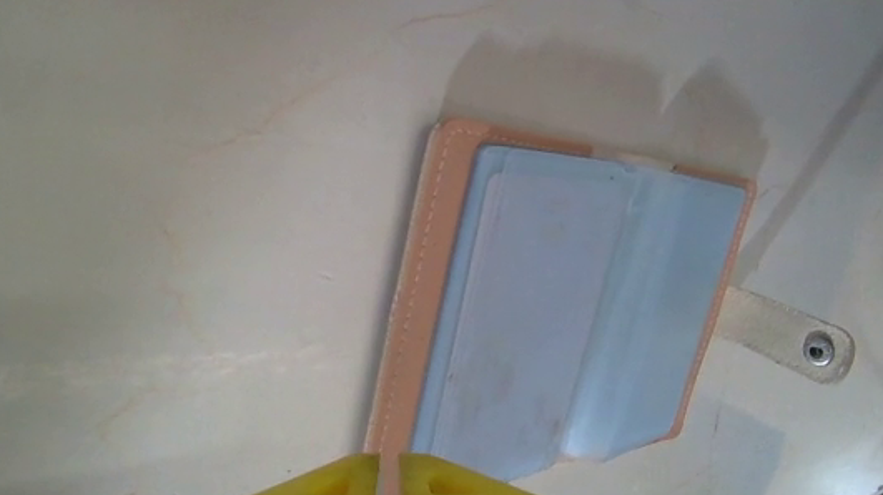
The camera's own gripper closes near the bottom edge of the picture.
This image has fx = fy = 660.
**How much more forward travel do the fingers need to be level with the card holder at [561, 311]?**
3.5 inches

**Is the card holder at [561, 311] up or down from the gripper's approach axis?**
down

